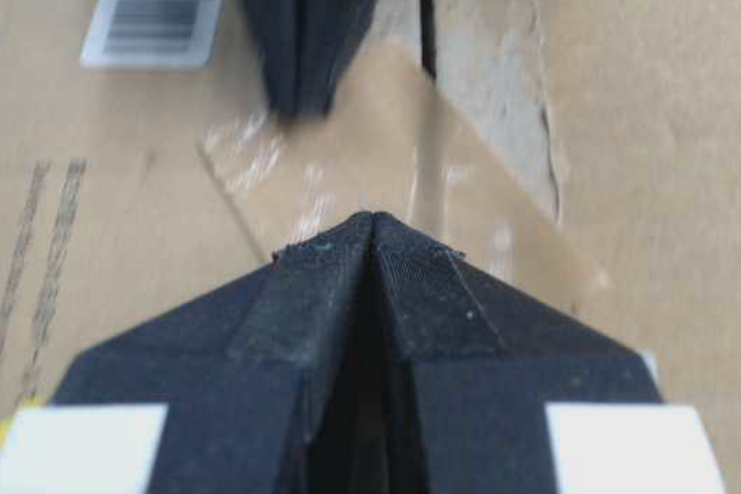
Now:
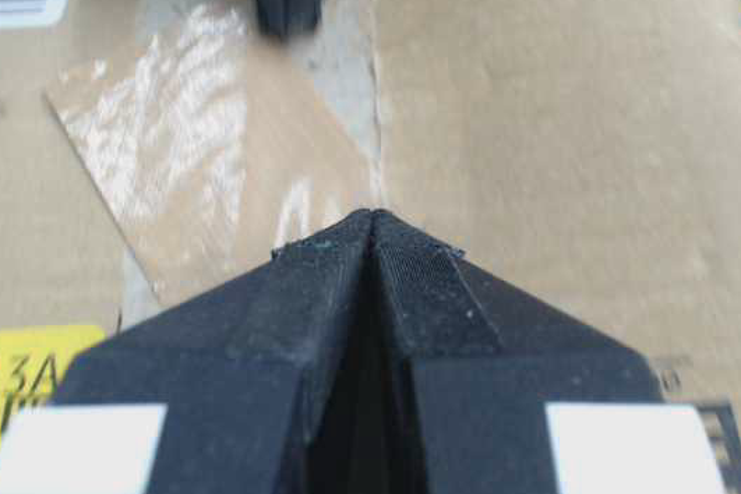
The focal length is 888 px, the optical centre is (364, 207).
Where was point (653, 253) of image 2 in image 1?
out of view
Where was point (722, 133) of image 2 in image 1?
out of view
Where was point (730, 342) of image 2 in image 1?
out of view
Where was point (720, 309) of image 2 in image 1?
out of view
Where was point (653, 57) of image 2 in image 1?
out of view
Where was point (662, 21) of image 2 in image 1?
out of view
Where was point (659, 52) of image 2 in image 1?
out of view
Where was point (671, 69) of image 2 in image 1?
out of view
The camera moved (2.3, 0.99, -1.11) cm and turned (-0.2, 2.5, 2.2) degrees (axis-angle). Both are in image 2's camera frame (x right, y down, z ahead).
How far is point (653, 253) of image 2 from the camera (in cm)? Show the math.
Same point in image 1: out of view, so can't triangulate
Depth by eye: about 14.9 cm
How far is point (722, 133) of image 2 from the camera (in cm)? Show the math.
Same point in image 1: out of view, so can't triangulate
Depth by eye: about 15.9 cm
